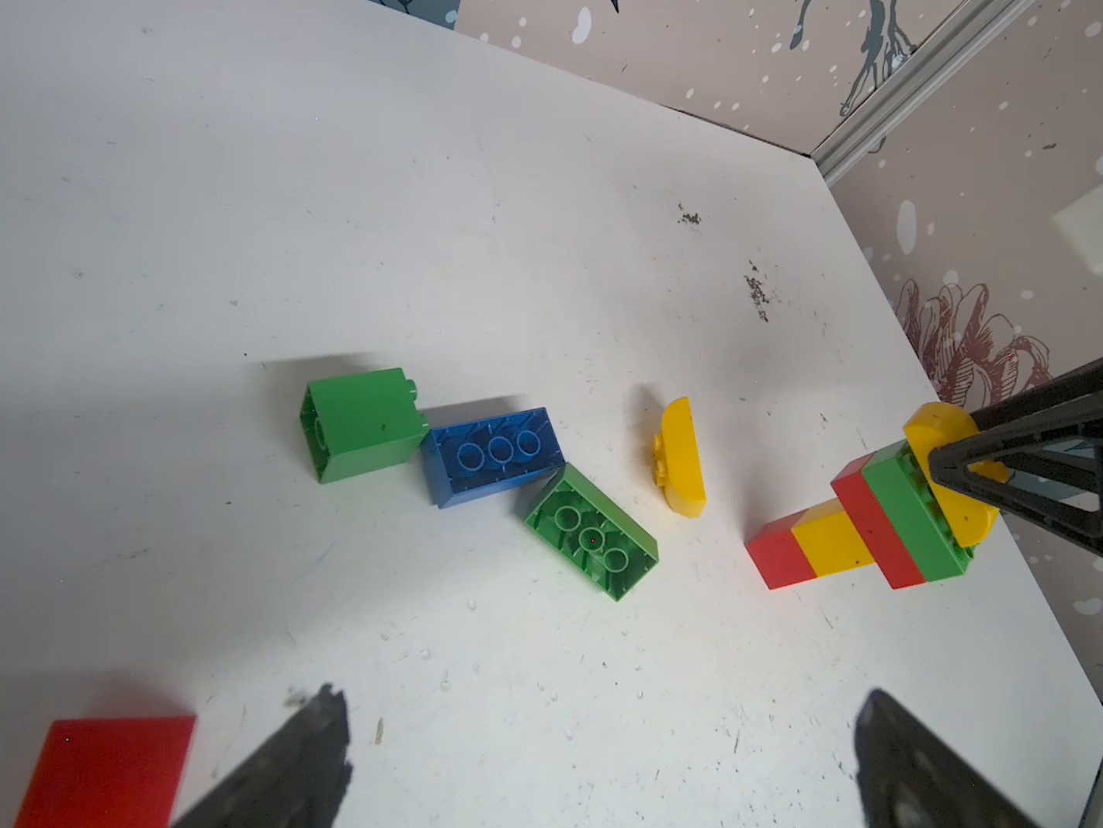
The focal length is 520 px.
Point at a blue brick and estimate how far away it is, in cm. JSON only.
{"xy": [485, 456], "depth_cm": 25.2}
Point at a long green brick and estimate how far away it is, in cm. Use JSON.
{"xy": [893, 475], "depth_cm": 27.2}
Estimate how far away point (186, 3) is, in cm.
28.3
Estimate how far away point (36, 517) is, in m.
0.174
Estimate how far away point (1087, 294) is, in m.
0.562
